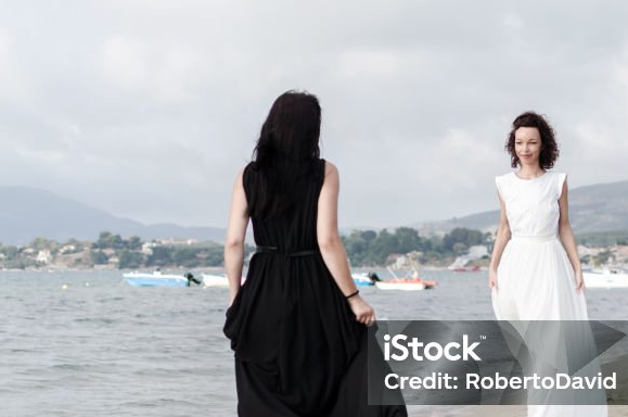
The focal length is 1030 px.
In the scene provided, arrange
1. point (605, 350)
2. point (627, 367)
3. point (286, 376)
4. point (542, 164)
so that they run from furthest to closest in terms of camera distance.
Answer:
point (605, 350) > point (627, 367) > point (542, 164) > point (286, 376)

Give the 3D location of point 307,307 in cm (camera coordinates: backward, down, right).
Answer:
(-476, 46, -3)

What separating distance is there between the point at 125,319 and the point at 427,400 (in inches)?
1032

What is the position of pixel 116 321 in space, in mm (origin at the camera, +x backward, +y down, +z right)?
(-36691, 4089, -7120)

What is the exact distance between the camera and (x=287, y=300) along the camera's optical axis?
15.6 ft

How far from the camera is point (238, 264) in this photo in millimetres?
4834

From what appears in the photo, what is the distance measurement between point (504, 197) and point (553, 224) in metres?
0.37

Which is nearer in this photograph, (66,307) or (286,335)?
(286,335)

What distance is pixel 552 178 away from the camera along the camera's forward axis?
6.94 meters

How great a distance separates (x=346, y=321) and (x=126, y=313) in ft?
133

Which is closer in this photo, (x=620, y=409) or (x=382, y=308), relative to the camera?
(x=620, y=409)

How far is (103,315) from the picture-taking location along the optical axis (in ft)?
136

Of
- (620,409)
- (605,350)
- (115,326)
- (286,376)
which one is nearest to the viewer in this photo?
(286,376)

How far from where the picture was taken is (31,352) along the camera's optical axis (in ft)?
71.6

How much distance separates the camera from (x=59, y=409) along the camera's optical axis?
41.8 ft

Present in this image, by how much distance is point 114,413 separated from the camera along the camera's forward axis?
12550mm

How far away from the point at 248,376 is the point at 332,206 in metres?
0.88

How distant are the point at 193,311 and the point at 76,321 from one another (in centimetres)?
1216

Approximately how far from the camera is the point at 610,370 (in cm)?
1300

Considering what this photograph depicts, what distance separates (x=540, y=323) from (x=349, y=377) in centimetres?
257

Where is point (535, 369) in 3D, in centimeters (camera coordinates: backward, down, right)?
(-692, 108, 147)

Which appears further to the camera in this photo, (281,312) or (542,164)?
(542,164)

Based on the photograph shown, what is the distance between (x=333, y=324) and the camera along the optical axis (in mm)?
4767
